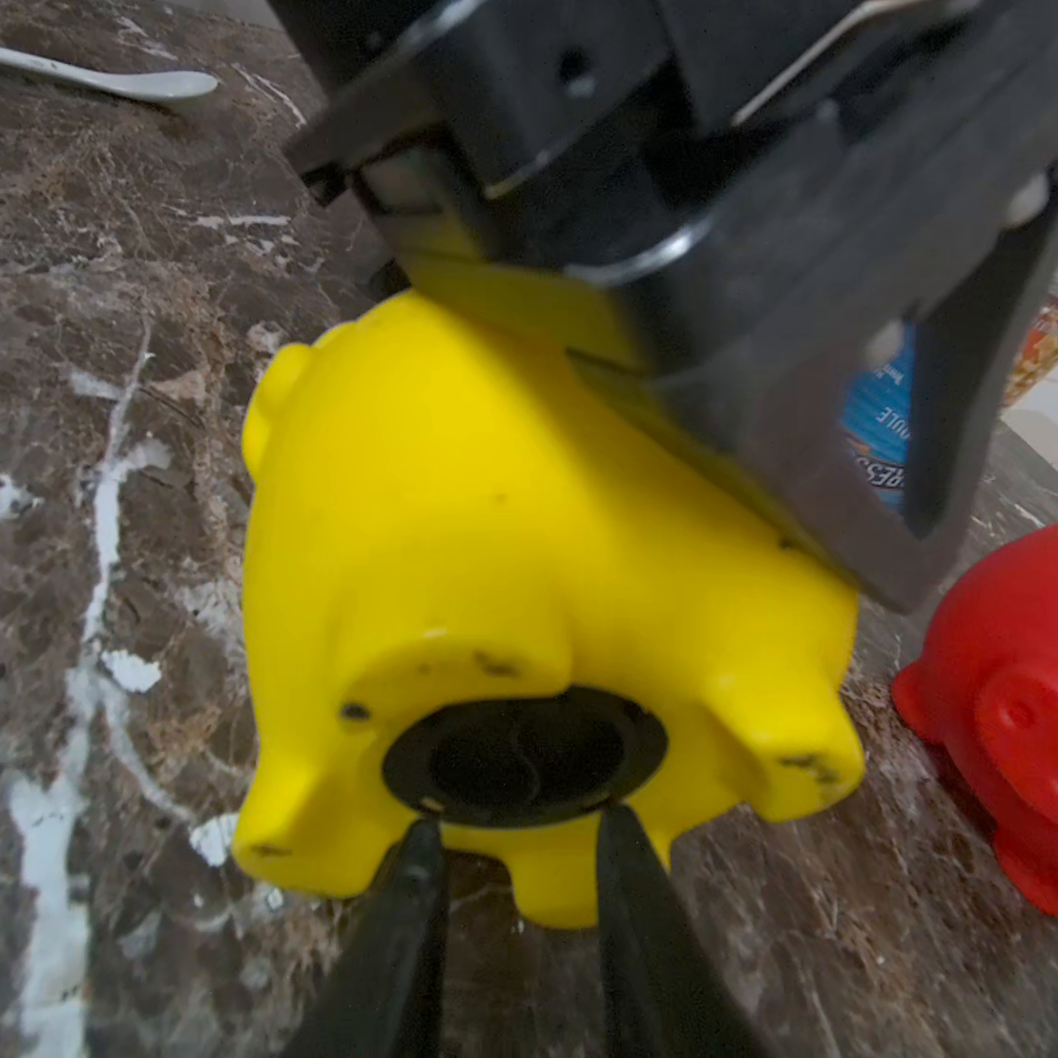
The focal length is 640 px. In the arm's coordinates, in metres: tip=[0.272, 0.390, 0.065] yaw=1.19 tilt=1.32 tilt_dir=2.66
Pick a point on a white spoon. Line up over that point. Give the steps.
White spoon: at (34, 63)
Where the gripper would land: (429, 948)
Gap right in the picture ≈ -0.211 m
Gap up in the picture ≈ 0.275 m
Picture right, in the arm's axes = (cos(yaw), sin(yaw)) = (cos(1.19), sin(1.19)) = (0.372, 0.928)
Picture up, in the arm's axes = (-sin(yaw), cos(yaw)) = (-0.928, 0.372)
Move = gap right × picture right + gap up × picture up = -0.211 × (0.372, 0.928) + 0.275 × (-0.928, 0.372) = (-0.334, -0.094) m
Target = tip + move = (0.272, 0.390) + (-0.334, -0.094) = (-0.062, 0.296) m
Length of the move = √((-0.334)² + (-0.094)²) = 0.347 m
Lined up already (within 0.02 m)? 0.347 ≥ 0.02, so no
